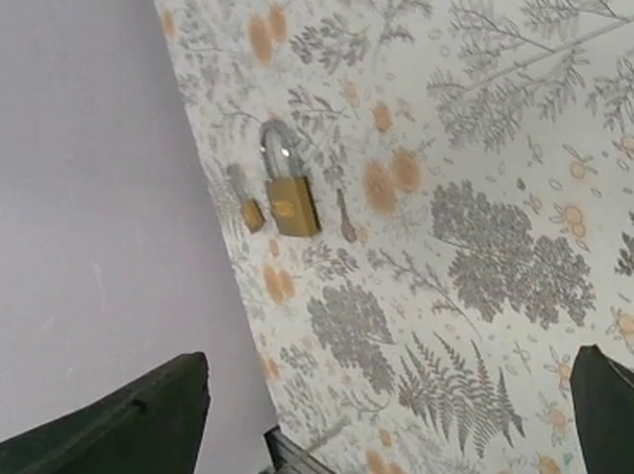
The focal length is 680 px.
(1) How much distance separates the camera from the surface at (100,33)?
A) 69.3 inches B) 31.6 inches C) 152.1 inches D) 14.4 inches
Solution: B)
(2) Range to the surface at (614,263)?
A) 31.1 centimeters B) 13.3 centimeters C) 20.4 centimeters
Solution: A)
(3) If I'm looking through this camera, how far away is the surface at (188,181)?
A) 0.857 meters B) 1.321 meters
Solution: A)
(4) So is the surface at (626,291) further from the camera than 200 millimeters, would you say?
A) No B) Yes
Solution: B)
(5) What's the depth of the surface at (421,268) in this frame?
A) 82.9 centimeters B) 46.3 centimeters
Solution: B)
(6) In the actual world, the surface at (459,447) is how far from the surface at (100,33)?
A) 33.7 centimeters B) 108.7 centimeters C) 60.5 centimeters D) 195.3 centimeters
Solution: C)
